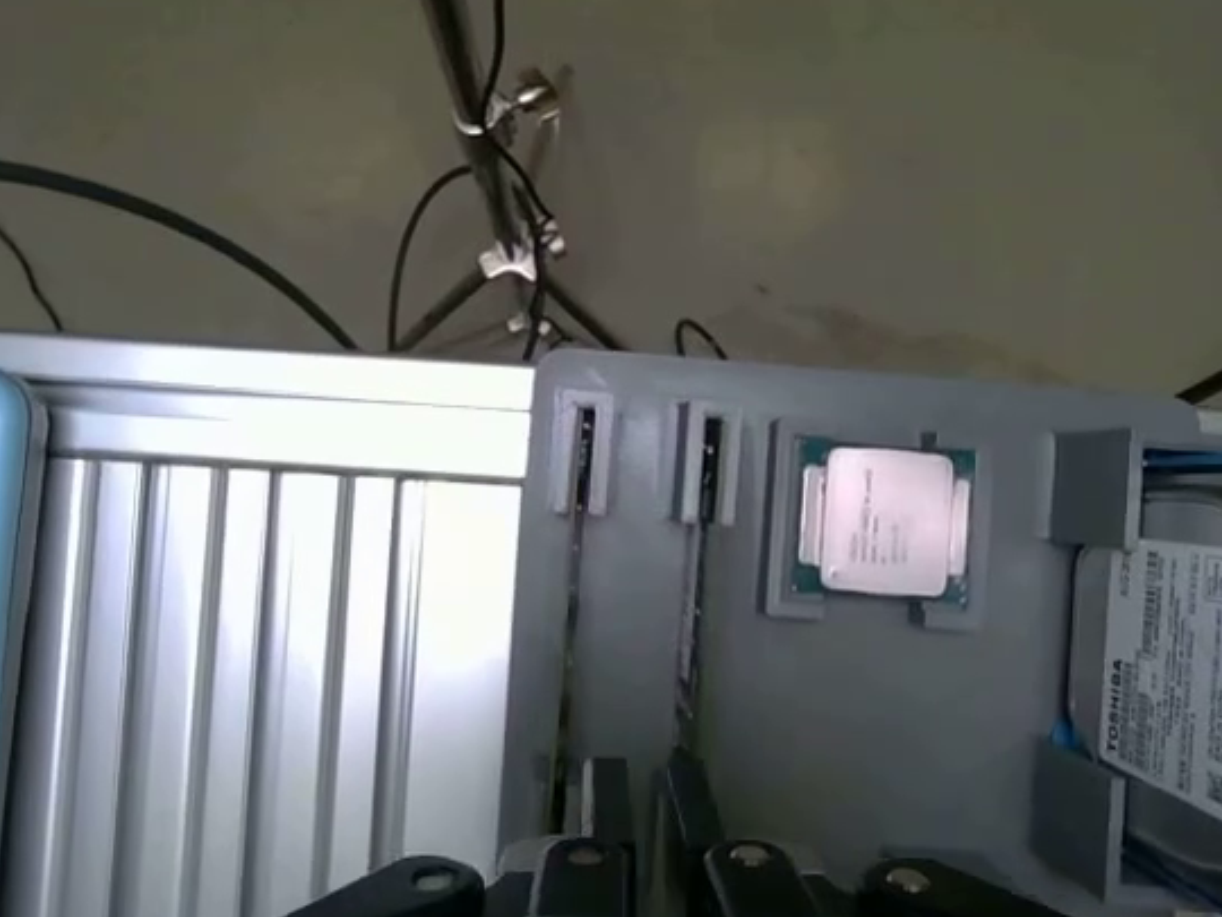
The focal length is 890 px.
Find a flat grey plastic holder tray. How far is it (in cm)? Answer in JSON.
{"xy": [872, 757], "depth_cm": 26.9}
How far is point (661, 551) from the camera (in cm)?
27.0
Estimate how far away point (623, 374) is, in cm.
27.3
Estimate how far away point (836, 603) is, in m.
0.270
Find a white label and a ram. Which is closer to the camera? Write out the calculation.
White label: at (1211, 671), depth: about 20.7 cm
Ram: at (686, 632), depth: about 26.4 cm
Depths: 20.7 < 26.4
Closer to the camera: white label
